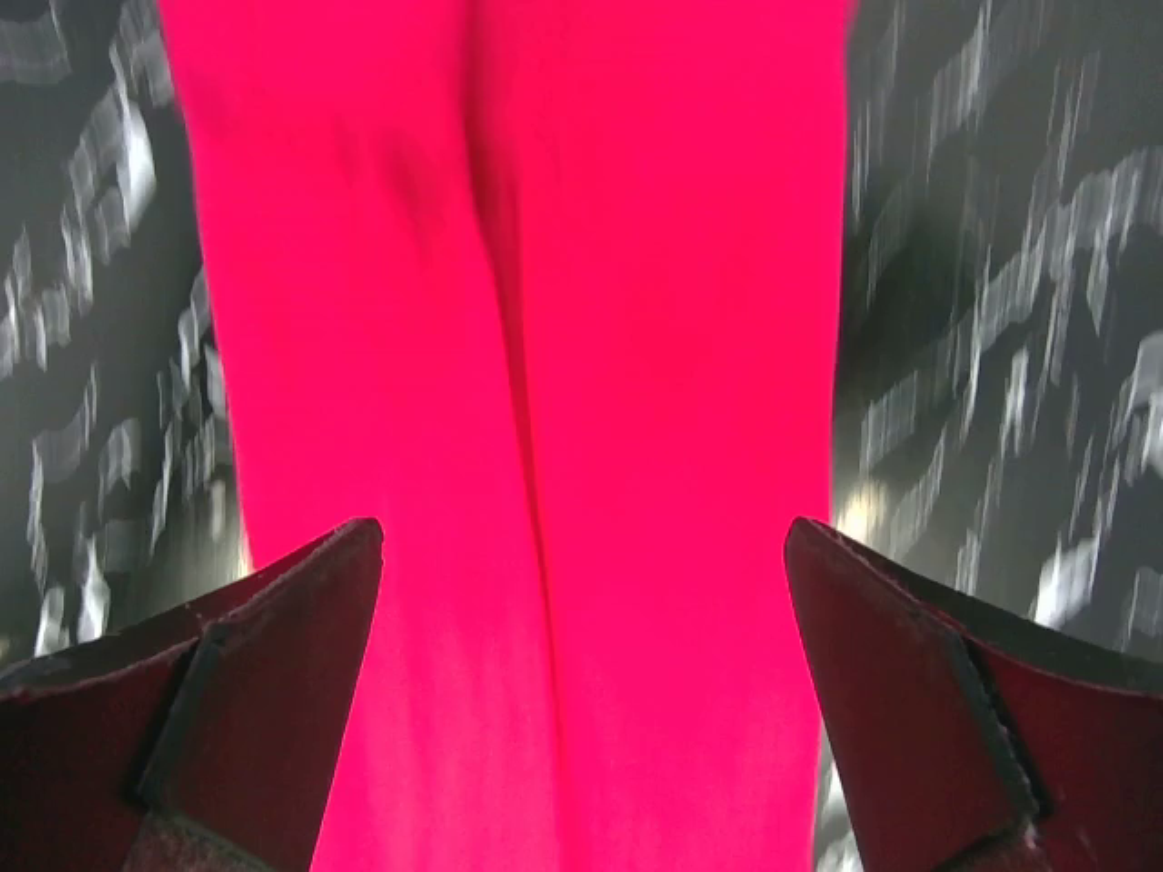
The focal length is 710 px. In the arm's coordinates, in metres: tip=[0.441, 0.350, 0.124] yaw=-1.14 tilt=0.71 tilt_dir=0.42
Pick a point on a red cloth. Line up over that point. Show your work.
Red cloth: at (522, 237)
Where the gripper would land: (581, 450)
Gap right in the image: about -0.019 m
Gap up in the image: about 0.074 m
Image right, in the arm's axes = (cos(yaw), sin(yaw)) = (cos(-1.14), sin(-1.14)) = (0.418, -0.909)
Image up, in the arm's axes = (-sin(yaw), cos(yaw)) = (0.909, 0.418)
Move = gap right * image right + gap up * image up = -0.019 * (0.418, -0.909) + 0.074 * (0.909, 0.418) = (0.059, 0.048) m
New position = tip + move = (0.441, 0.350) + (0.059, 0.048) = (0.500, 0.398) m
Distance to move = sqrt(0.059^2 + 0.048^2) = 0.076 m
Already lined up (within 0.02 m)? 0.076 >= 0.02, so no
